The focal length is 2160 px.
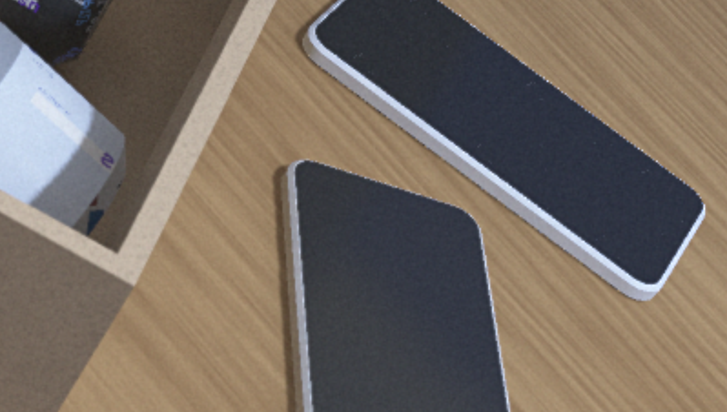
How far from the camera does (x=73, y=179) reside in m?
0.56

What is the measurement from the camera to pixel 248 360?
662 mm

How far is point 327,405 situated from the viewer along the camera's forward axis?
652mm

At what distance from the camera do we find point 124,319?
649 millimetres

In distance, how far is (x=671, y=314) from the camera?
782 millimetres

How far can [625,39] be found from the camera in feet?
2.95
